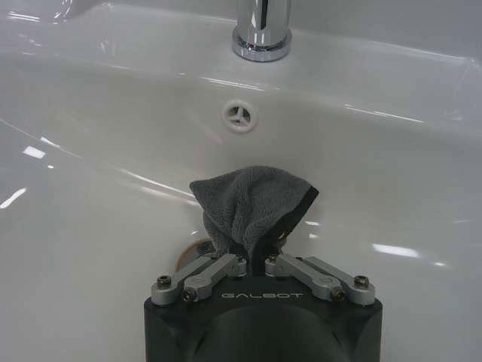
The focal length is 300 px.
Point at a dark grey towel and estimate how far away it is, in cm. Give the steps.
Location: (253, 204)
Edge pixels: (204, 226), (311, 186)
Apparent size = sqrt((311 - 204)^2 + (226 - 186)^2) = 114 px
Physical size ≈ 8.1 cm
Depth = focal length * physical size / apparent size = 300 * 8.1 / 114 = 21.3 cm
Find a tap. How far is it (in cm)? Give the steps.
Location: (261, 33)
Edge pixels: (233, 30), (289, 30)
Apparent size = 289 - 233 = 56 px
Physical size ≈ 4.4 cm
Depth = focal length * physical size / apparent size = 300 * 4.4 / 56 = 23.6 cm
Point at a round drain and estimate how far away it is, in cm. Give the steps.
Location: (239, 117)
Edge pixels: (225, 106), (253, 127)
Apparent size = sqrt((253 - 225)^2 + (127 - 106)^2) = 35 px
Physical size ≈ 2.7 cm
Depth = focal length * physical size / apparent size = 300 * 2.7 / 35 = 23.1 cm
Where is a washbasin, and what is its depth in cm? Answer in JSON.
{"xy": [113, 108], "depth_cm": 25.2}
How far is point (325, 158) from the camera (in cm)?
22.5
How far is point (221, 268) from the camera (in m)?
0.145
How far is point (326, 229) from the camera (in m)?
0.255
